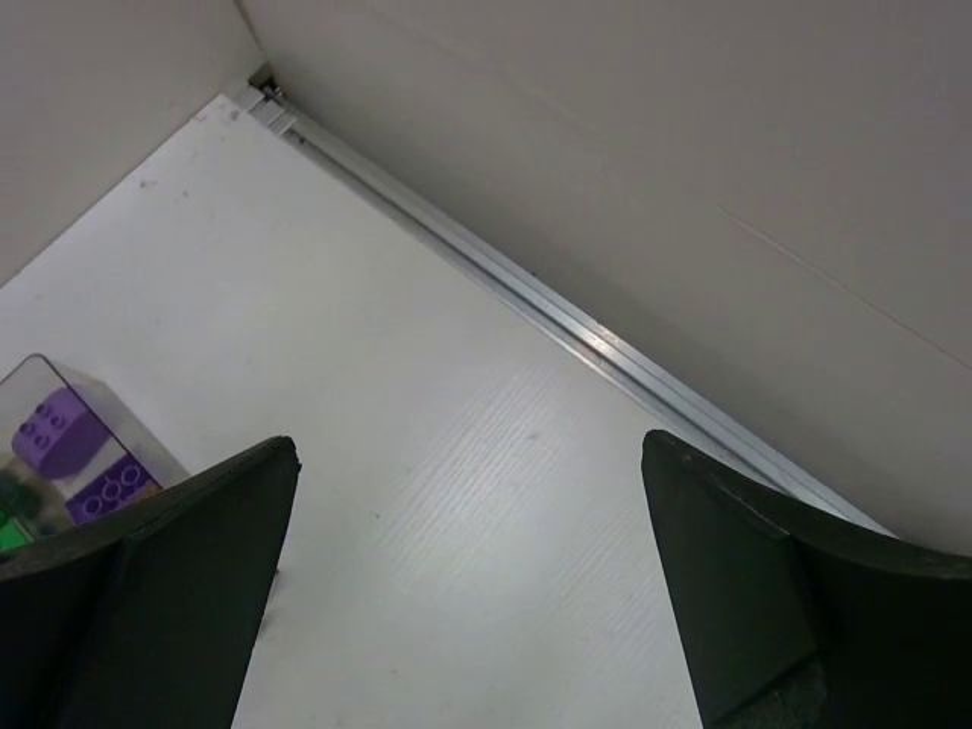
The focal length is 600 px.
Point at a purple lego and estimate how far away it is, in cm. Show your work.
Pixel: (63, 433)
Opposite edges: (30, 465), (87, 409)
Size in the image = √((87 − 30)² + (465 − 409)²) = 80 px
Real size ≈ 5.2 cm
Distance from the camera = focal length × real size ÷ size in the image = 600 × 5.2 ÷ 80 = 39.0 cm
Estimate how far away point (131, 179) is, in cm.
53.3
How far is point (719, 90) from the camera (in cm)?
24.3
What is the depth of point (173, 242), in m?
0.506
